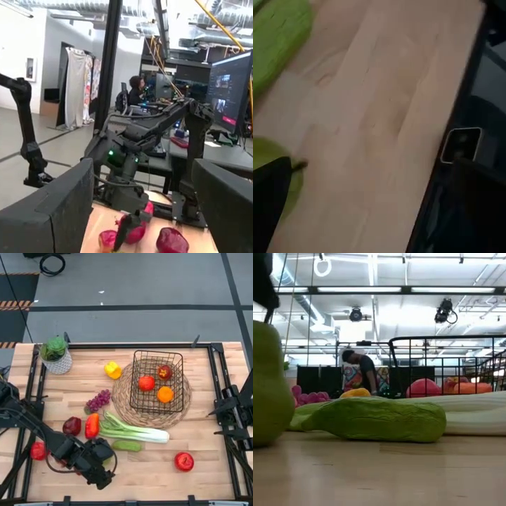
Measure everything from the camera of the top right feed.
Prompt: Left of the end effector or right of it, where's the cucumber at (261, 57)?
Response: left

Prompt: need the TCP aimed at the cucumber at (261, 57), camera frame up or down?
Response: up

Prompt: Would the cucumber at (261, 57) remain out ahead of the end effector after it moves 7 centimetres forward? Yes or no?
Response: yes

